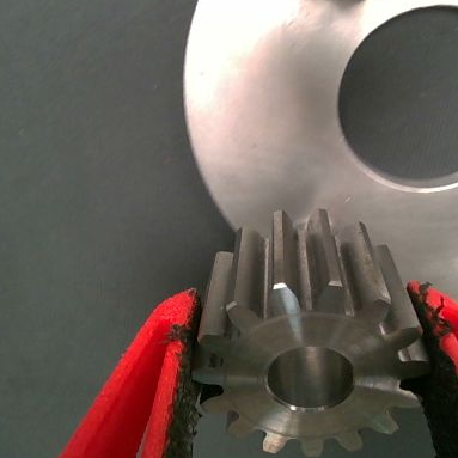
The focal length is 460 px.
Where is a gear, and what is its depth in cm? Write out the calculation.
Location: (310, 334)
Edge pixels: (202, 320), (421, 345)
Span in pixels = sqrt((421 - 202)^2 + (345 - 320)^2) = 220 px
True span ≈ 3.9 cm
Depth = focal length * true span / span in pixels = 460 * 3.9 / 220 = 8.2 cm
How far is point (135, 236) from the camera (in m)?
0.158
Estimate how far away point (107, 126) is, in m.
0.144
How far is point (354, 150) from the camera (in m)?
0.137
